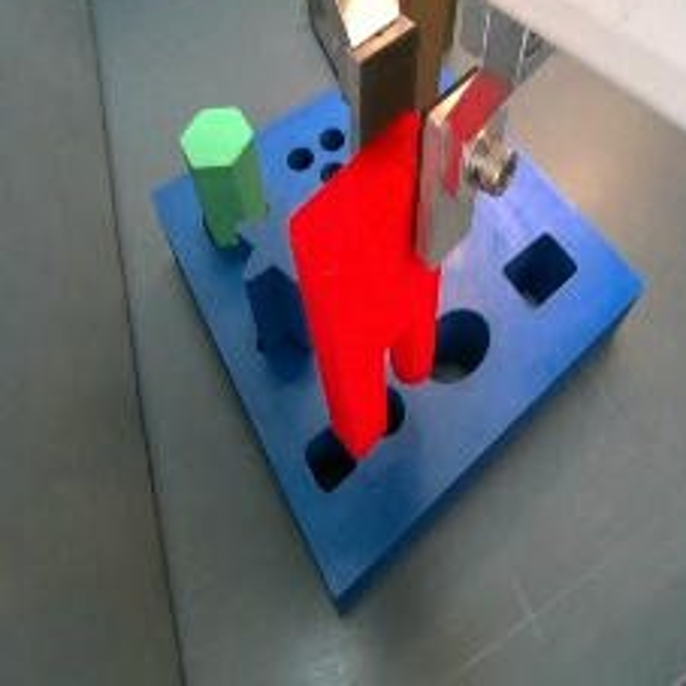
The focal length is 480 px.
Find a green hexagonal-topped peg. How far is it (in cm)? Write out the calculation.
Location: (216, 170)
Edges: (193, 186), (257, 166)
Size in the image = sqrt((257 - 193)^2 + (186 - 166)^2) = 67 px
True size: about 3.6 cm
Distance from the camera = focal length * true size / size in the image = 480 * 3.6 / 67 = 25.8 cm
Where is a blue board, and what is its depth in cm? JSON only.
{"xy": [560, 336], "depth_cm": 27.4}
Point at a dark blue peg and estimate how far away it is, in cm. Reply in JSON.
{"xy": [279, 306], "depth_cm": 25.1}
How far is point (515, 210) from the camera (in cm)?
31.5
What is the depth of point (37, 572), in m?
0.212
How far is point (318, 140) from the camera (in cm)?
34.0
